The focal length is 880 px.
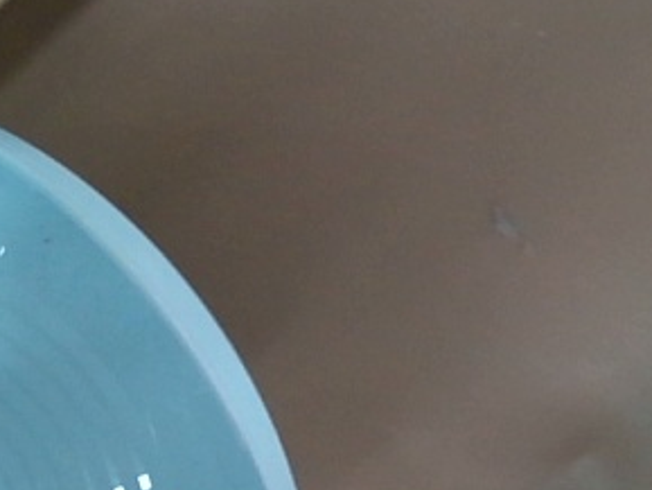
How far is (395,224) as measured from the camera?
50.0 centimetres

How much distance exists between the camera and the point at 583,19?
470mm

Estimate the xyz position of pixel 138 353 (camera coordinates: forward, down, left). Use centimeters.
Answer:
(16.3, 2.0, 3.5)

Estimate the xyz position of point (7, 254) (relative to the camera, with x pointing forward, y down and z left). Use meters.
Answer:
(0.164, 0.002, 0.059)

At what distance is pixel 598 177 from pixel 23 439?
16.18 inches

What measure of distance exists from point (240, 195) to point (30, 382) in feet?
0.992

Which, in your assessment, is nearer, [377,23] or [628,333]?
[377,23]

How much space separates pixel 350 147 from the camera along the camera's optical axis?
47.4cm

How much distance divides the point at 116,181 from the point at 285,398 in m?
0.171

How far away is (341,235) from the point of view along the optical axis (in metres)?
0.495

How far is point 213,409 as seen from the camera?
6.31 inches

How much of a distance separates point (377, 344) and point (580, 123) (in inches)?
6.94

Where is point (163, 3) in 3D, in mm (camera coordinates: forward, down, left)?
(423, -114, 76)

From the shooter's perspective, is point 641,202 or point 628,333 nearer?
point 641,202

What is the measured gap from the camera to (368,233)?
0.498m

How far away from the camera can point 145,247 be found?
157mm

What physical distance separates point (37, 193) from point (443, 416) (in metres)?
0.449

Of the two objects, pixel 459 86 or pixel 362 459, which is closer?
pixel 459 86

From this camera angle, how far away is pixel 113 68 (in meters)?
0.431

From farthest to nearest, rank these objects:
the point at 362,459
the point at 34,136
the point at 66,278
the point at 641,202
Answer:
the point at 362,459 > the point at 641,202 > the point at 34,136 > the point at 66,278

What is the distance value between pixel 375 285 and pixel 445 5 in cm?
16.2

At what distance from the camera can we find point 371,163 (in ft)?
1.577

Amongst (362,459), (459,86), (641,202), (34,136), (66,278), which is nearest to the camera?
(66,278)
